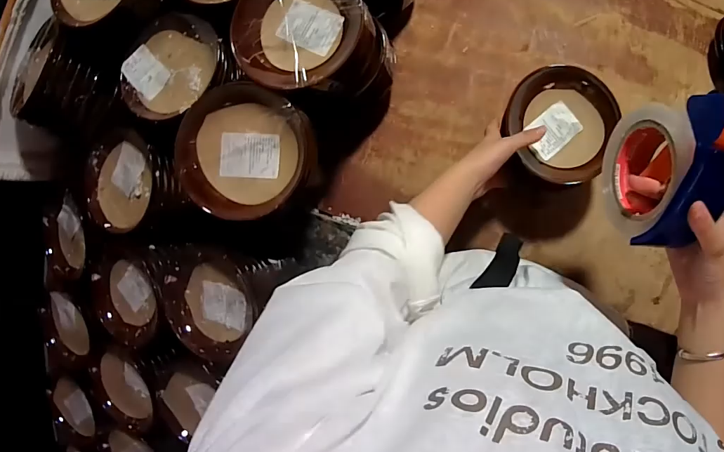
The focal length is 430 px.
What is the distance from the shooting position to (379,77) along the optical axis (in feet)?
1.74

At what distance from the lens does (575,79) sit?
42.4 centimetres

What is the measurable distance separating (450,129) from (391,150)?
0.300ft

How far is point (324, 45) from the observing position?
0.44 m

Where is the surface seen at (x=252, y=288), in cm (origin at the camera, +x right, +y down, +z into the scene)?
(-12.8, 7.2, 48.5)

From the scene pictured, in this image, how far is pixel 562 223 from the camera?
566 millimetres

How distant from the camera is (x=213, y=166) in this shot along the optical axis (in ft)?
1.53

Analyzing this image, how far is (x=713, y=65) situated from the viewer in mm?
479

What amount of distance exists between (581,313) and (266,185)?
339 millimetres

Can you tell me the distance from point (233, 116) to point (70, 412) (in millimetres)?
633

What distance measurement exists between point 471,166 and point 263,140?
23.1cm

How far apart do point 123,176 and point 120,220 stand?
0.209ft

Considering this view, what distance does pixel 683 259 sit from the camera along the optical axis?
29.4cm

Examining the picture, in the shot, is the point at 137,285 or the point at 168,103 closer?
the point at 168,103

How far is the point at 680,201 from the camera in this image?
0.25m

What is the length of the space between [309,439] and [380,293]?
161 millimetres

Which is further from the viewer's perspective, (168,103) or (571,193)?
(571,193)

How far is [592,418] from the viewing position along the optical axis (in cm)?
20.3

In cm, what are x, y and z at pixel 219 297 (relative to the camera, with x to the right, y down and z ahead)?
(-17.8, 8.9, 51.1)

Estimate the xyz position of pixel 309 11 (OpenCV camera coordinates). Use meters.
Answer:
(-0.064, -0.237, 0.437)
